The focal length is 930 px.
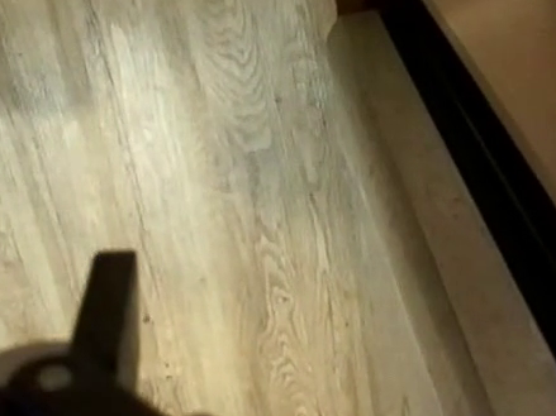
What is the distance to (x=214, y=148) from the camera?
113.6cm

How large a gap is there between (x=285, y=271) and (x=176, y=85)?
0.296 meters

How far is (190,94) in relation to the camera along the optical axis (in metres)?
1.099

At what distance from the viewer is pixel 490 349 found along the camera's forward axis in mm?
480

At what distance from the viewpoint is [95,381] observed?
0.115 metres

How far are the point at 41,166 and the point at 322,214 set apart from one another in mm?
359

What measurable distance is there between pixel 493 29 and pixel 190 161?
0.512 m

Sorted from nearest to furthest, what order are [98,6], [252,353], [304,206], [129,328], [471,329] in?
1. [129,328]
2. [471,329]
3. [98,6]
4. [304,206]
5. [252,353]

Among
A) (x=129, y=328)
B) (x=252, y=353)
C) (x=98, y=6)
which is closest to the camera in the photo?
(x=129, y=328)

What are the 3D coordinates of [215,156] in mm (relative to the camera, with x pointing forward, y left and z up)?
(1142, 78, 64)

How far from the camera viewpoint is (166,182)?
3.789 feet

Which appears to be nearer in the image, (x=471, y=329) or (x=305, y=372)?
(x=471, y=329)

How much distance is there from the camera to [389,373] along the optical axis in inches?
52.15

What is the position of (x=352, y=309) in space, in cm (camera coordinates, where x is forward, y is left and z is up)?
(126.7, -9.8, -13.6)

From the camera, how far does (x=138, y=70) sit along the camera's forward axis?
3.545 ft

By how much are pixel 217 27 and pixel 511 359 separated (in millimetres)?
682

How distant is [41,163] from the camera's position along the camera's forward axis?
1.131 meters

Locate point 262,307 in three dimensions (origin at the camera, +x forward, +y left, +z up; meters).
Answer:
(1.255, 0.022, -0.134)

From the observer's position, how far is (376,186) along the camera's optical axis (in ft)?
2.315

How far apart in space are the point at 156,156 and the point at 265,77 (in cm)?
16.7

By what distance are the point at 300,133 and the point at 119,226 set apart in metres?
0.262

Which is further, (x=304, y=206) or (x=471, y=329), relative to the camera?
(x=304, y=206)

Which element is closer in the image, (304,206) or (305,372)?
(304,206)
